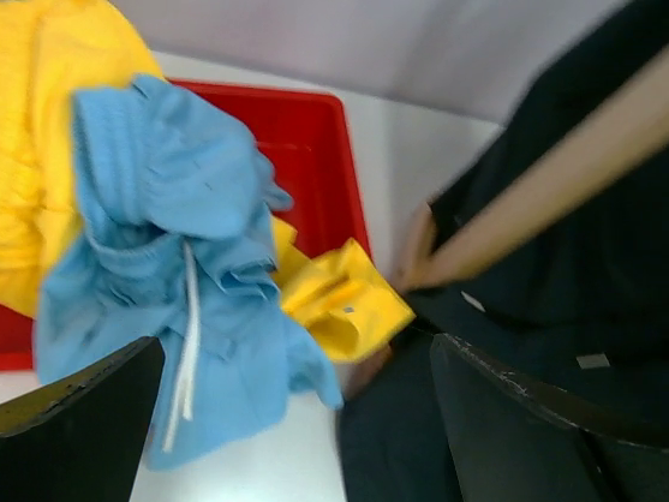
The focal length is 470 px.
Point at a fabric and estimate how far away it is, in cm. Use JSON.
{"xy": [165, 162], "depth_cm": 38.6}
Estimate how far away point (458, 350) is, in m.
0.126
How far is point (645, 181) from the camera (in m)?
0.298
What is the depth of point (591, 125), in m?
0.285
